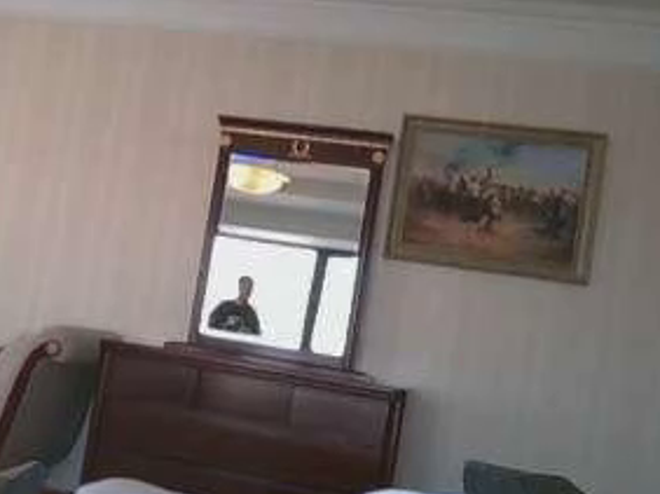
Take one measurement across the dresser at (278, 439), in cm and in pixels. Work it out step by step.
Actual size ≈ 112.5 cm
Opposite edges: (98, 401), (393, 464)
Size in pixels = √((393 − 98)² + (464 − 401)²) = 302 px
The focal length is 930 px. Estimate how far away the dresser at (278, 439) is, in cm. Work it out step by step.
Distance = focal length × actual size ÷ size in pixels = 930 × 112.5 ÷ 302 = 346.4 cm
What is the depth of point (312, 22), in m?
3.988
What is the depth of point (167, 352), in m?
3.505
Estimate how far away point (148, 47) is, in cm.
415.6
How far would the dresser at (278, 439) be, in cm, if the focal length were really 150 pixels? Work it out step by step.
Distance = focal length × actual size ÷ size in pixels = 150 × 112.5 ÷ 302 = 55.9 cm
